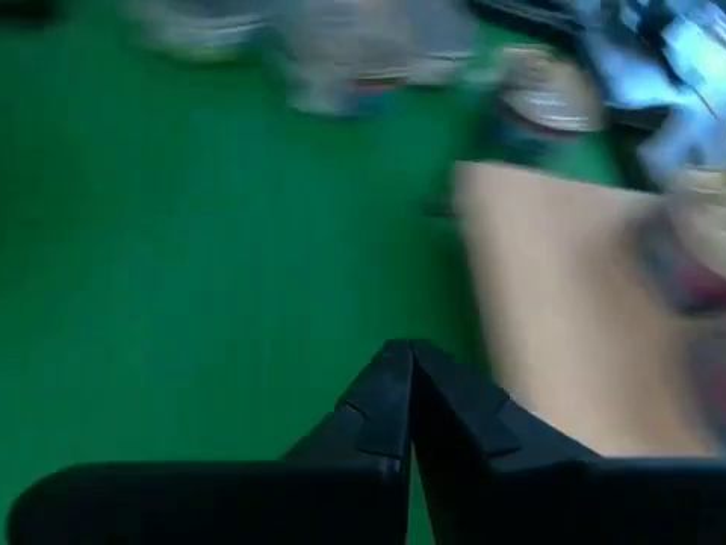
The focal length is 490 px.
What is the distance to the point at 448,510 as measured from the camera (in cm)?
7.4

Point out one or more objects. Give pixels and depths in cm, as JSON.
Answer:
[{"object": "shelf", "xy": [557, 303], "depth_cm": 25.3}]

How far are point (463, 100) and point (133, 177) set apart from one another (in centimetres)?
25.0

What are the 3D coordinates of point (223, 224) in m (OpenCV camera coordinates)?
(-0.072, -0.025, 0.254)

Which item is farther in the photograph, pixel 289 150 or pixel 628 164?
pixel 628 164

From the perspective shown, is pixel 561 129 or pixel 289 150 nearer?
pixel 289 150

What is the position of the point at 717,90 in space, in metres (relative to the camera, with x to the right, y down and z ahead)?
(0.345, -0.177, 0.472)

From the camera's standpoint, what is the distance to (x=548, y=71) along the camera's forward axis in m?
0.361

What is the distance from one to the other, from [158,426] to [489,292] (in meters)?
0.159

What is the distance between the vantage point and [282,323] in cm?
24.1

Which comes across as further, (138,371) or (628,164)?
(628,164)

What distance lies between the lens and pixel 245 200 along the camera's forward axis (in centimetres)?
26.6

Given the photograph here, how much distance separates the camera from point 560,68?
370 millimetres

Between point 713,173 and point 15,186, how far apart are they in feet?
1.227

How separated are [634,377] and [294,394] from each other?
0.171 meters

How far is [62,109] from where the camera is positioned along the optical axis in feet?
0.822

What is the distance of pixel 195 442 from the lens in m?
0.202

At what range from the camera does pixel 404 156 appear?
1.076 feet
